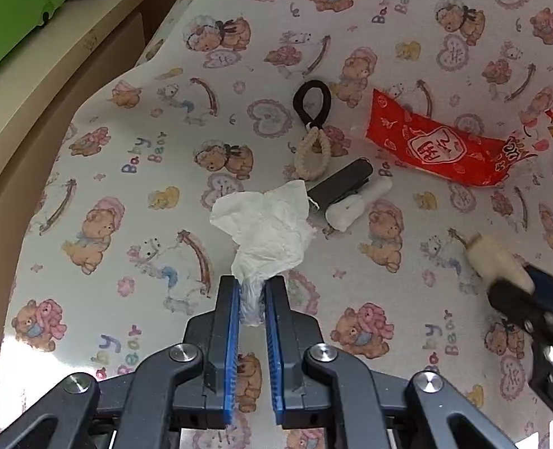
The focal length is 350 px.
### Who is nearer to the camera, the crumpled white tissue at (268,226) or the black stick at (343,181)?
[A] the black stick [B] the crumpled white tissue
[B]

### How far into the scene is the white roll at (355,209), counting from the camera?
[A] 19.7 cm [B] 11.5 cm [C] 33.9 cm [D] 6.7 cm
[A]

### Taking the spool at (489,260) as the closer one, how much farther is the red snack wrapper at (436,150)?
[A] 5.5 cm [B] 8.6 cm
[A]

### Quick check: how far is the black stick at (343,181) from the spot at pixel (320,76)?
[A] 6.0 cm [B] 8.7 cm [C] 12.7 cm [D] 18.5 cm
[B]

### Please tell me the depth of the spot at pixel (300,175) as seen from the camera.
[A] 21.1 cm [B] 10.3 cm [C] 14.8 cm
[A]

### What's the range from the camera to the spot at pixel (320,76)?
[A] 34.1 cm [B] 23.1 cm
[B]

### Distance of the spot at pixel (4,184) from the lens?
[A] 34.2 cm [B] 19.6 cm [C] 11.3 cm [D] 6.5 cm
[B]

### Please tell me the depth of the spot at pixel (102,217) as seen from the camera.
[A] 18.0 cm [B] 10.3 cm
[A]

